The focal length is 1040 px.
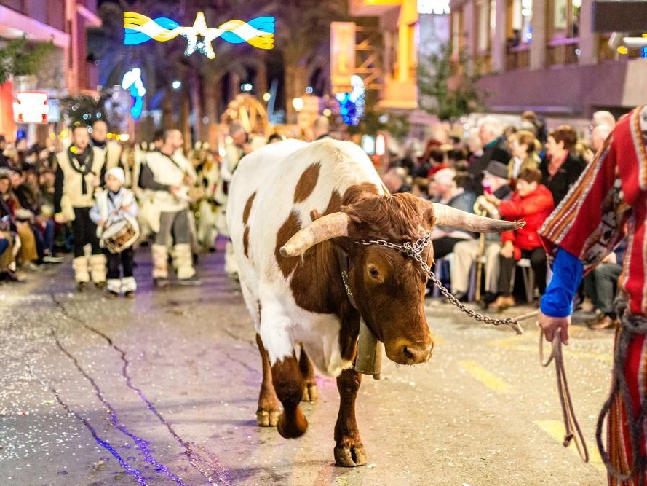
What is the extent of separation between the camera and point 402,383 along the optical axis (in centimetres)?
782

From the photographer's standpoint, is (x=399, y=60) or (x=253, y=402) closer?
(x=253, y=402)

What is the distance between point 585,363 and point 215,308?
435cm

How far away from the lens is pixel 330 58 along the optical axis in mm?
41972

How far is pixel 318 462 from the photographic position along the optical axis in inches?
232

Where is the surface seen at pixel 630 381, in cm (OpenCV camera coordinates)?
(102, 46, 343)

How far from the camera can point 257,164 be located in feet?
24.5

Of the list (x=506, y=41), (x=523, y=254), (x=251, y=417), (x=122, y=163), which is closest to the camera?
(x=251, y=417)

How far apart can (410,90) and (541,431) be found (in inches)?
1316

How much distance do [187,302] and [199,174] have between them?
561 cm

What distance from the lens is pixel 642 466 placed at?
3411mm

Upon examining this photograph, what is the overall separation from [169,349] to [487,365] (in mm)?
2758

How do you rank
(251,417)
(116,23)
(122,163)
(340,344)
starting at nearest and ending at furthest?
1. (340,344)
2. (251,417)
3. (122,163)
4. (116,23)

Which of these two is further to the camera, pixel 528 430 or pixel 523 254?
pixel 523 254

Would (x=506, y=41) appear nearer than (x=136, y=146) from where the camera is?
No

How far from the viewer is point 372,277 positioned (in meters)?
5.03

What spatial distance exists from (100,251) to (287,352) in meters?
7.31

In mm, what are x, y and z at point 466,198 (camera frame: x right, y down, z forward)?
(1609, -498, 11646)

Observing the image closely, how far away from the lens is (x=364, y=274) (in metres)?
5.07

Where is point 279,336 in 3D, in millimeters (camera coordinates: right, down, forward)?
(-245, 519, 5725)

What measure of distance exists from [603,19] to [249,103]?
22493 millimetres

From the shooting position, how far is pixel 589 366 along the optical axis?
27.5ft

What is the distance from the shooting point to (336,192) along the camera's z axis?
5665mm
